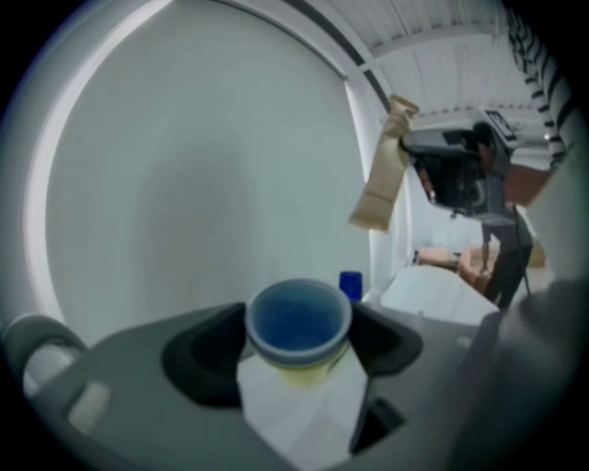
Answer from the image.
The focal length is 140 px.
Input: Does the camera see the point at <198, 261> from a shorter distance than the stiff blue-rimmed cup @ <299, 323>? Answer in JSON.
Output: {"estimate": false}
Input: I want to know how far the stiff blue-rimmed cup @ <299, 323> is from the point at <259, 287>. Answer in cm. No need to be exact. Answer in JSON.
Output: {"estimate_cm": 30}
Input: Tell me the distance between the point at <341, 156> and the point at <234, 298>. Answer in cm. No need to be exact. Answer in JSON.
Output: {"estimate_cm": 86}
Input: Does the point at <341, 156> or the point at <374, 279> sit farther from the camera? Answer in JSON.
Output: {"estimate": "point at <374, 279>"}
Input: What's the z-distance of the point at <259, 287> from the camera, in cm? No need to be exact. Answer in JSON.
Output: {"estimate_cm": 36}
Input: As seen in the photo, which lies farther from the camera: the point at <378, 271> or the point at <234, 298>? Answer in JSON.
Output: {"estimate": "point at <378, 271>"}
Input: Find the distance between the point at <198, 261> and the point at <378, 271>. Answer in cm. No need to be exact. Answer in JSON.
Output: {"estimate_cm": 132}
